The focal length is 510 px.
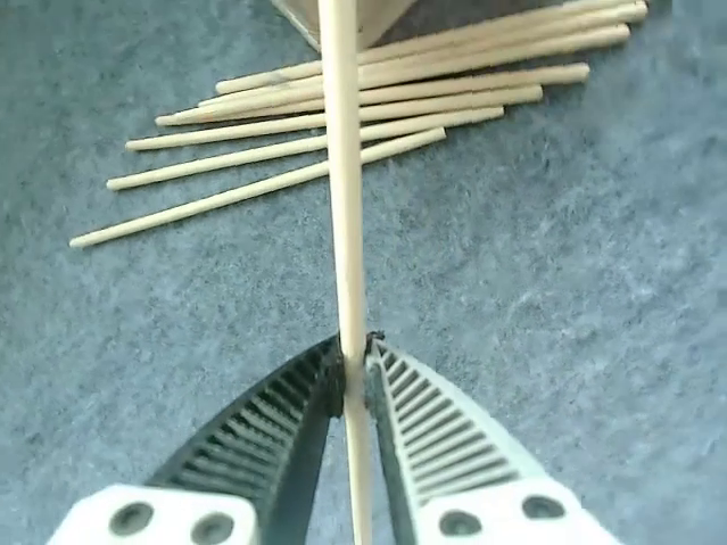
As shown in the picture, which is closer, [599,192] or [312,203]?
[599,192]

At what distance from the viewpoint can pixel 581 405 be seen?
0.20 meters

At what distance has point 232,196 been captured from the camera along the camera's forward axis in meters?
0.24

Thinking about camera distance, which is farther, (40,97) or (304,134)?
(40,97)

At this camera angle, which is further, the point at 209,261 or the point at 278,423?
the point at 209,261

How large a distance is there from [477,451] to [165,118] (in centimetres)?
22.6

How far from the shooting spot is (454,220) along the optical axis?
217mm

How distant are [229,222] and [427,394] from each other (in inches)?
6.57

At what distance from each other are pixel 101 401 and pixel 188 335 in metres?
0.06

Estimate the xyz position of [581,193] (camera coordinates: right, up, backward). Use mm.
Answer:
(86, 31, -204)

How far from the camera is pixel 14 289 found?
278 millimetres

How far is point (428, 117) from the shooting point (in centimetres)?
21.6

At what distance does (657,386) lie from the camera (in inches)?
7.73

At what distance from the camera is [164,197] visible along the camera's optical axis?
25.4 centimetres

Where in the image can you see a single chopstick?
(344, 203)

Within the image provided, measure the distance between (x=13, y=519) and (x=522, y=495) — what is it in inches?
12.02

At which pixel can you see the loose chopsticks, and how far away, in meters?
(477, 83), 0.210 meters

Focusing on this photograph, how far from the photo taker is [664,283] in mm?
196

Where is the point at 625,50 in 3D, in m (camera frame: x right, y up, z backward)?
(0.102, 0.086, -0.200)
